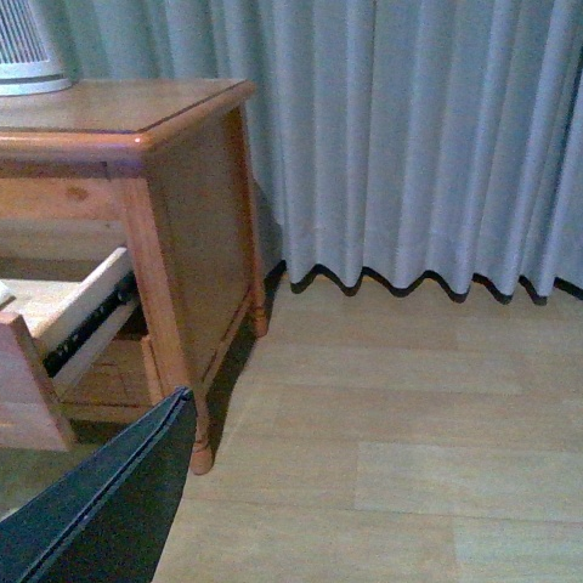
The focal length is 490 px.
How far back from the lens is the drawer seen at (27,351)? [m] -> Approx. 0.368 m.
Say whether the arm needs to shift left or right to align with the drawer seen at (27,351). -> Left.
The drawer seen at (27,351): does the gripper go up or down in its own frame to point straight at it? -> Down.
